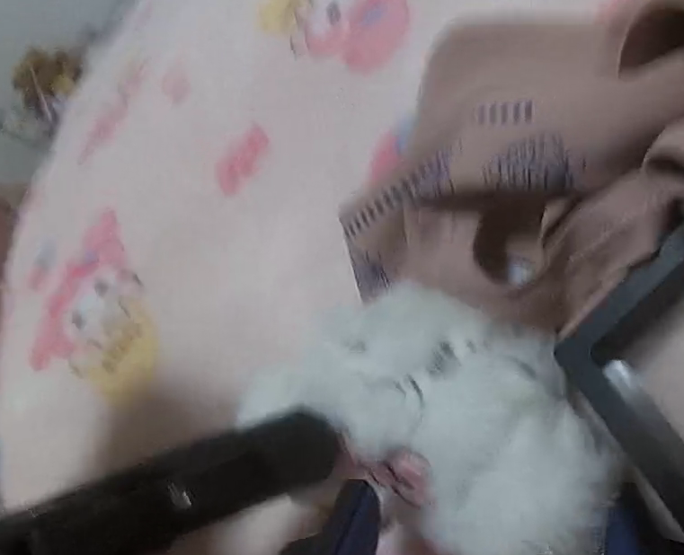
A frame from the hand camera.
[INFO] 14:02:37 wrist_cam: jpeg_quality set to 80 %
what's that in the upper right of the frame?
It's a crumpled piece of brown fabric with dark printed markings on it.
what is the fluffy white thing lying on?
It's lying on a pale pink surface with cartoon characters printed on it.
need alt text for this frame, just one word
Plush
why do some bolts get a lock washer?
A lock washer helps keep the fastener from working loose under vibration.
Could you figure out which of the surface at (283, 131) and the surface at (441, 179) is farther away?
The surface at (283, 131).
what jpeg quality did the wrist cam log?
80 %
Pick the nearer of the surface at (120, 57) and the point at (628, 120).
The point at (628, 120).
